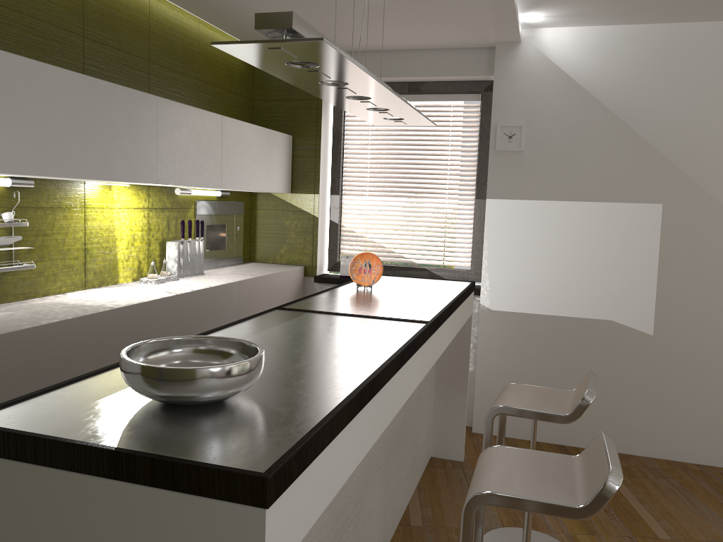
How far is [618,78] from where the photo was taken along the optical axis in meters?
3.95

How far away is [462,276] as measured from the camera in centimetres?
461

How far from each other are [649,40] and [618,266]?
1.41 meters

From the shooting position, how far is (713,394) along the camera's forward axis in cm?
396

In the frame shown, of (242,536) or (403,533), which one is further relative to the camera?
(403,533)

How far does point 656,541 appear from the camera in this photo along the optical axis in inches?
120

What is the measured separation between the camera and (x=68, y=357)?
8.02 feet

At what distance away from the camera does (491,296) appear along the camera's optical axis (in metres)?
4.30

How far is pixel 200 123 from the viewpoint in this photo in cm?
348

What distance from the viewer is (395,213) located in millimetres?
4762

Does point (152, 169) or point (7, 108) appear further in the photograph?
point (152, 169)

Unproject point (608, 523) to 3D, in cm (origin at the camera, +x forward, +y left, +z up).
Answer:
(321, -126, -129)

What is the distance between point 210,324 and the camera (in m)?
3.48

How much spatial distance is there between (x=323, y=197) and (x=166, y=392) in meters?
3.64

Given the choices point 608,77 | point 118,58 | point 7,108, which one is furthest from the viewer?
point 608,77

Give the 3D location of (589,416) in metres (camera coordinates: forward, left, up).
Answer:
(4.19, -1.52, -0.98)

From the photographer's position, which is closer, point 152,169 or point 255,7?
point 152,169

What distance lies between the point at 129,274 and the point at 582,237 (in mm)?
2820

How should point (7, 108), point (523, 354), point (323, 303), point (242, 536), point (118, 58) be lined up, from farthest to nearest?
point (523, 354) → point (118, 58) → point (323, 303) → point (7, 108) → point (242, 536)

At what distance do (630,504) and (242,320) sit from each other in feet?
8.13

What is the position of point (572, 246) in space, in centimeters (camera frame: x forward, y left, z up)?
(412, -139, 16)

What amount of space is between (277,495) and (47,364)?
1664 mm

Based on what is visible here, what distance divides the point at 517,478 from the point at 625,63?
9.89 ft
